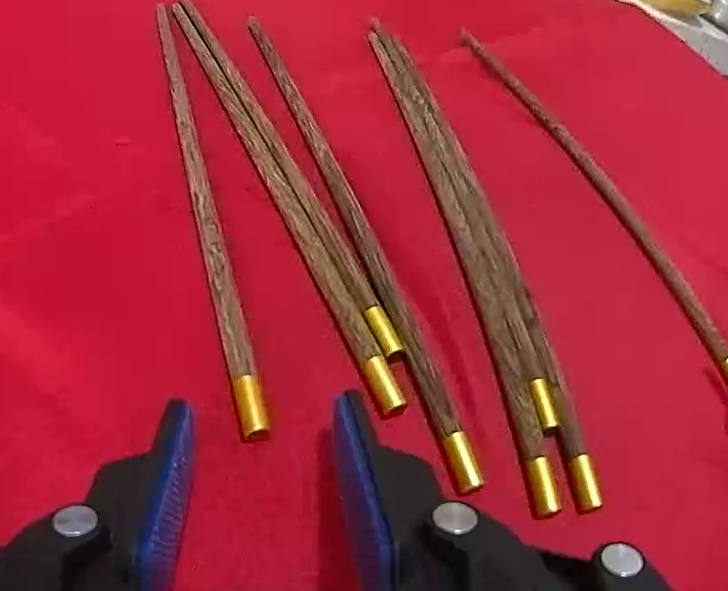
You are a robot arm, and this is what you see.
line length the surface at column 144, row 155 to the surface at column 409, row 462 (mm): 150
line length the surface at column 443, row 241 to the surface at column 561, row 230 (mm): 57
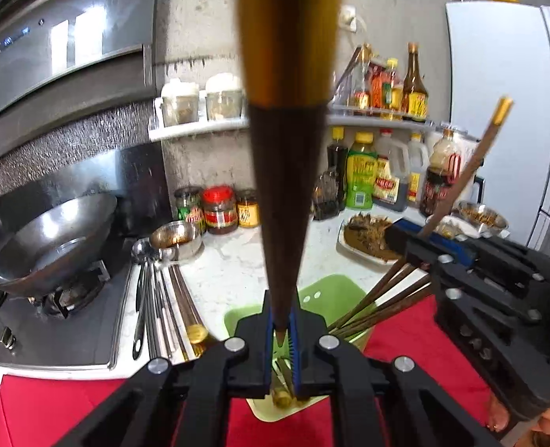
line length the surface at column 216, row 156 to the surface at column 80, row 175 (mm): 383
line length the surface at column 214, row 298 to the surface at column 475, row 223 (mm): 761
